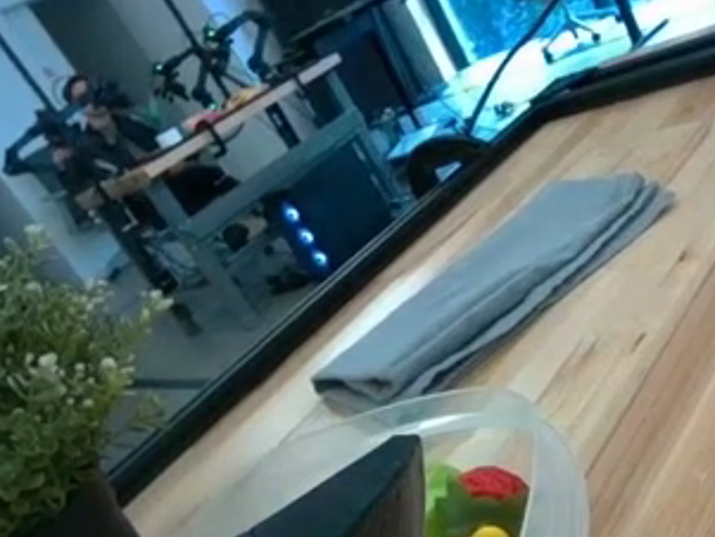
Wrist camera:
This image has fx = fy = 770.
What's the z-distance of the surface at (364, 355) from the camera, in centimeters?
47.0 centimeters
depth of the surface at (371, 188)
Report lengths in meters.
3.702 meters
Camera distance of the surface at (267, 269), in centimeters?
377.2 centimeters
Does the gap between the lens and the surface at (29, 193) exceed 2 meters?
Yes
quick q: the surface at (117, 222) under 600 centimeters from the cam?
Yes
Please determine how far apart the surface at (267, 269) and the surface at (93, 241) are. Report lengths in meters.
0.922 meters
